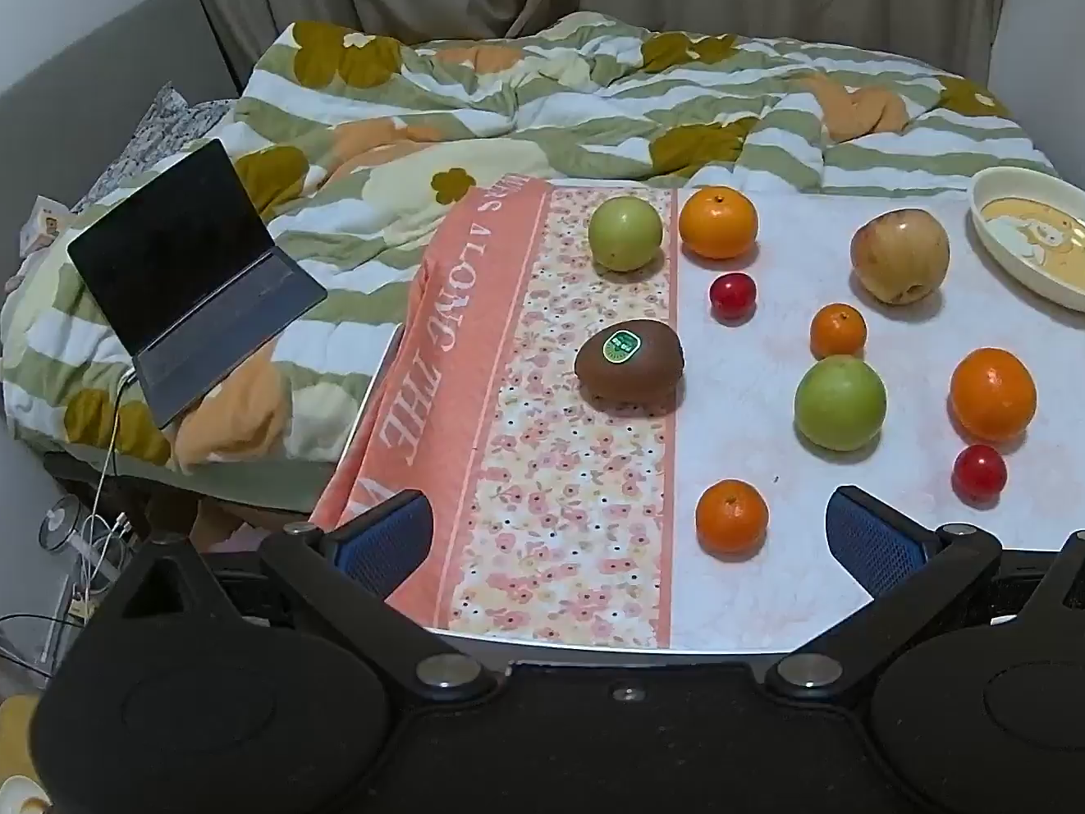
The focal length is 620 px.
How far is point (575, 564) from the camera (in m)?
0.297
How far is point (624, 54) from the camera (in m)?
1.194
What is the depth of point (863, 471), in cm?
32.9
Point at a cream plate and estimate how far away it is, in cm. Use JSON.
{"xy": [1073, 207], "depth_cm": 49.2}
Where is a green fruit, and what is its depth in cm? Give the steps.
Pixel: (841, 392)
Opposite edges: (840, 355), (840, 450)
Span in pixels = 450 - 355 = 95 px
Actual span ≈ 5.3 cm
Distance from the camera = focal length * actual span / span in pixels = 620 * 5.3 / 95 = 34.6 cm
